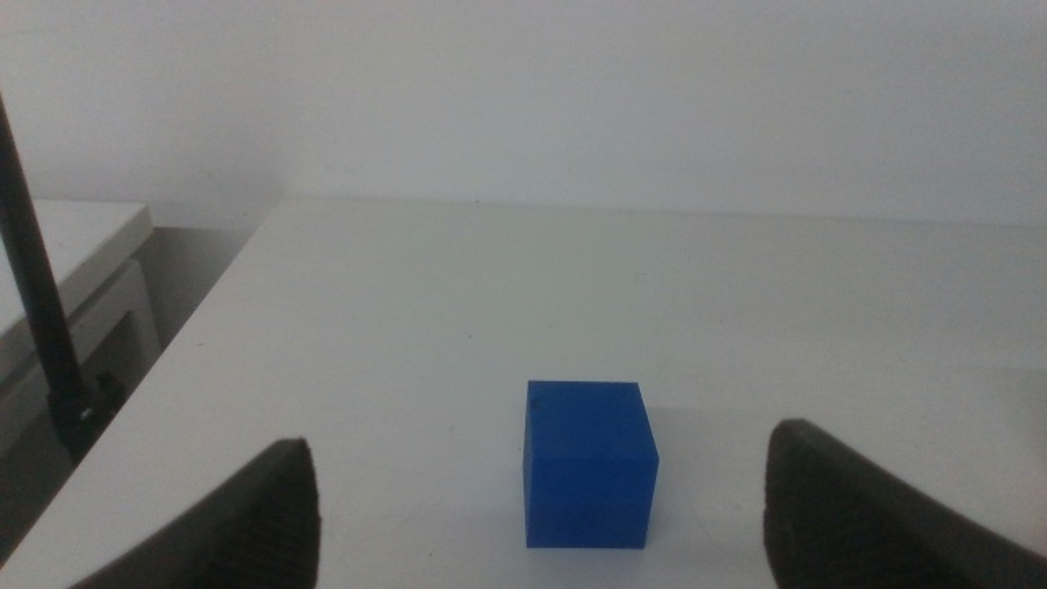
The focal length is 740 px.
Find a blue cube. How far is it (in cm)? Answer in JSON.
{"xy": [589, 463], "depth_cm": 28.6}
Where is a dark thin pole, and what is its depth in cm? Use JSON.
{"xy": [43, 303], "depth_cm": 43.2}
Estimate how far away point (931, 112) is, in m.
0.593
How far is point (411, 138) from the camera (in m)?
0.619
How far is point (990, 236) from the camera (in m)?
0.619
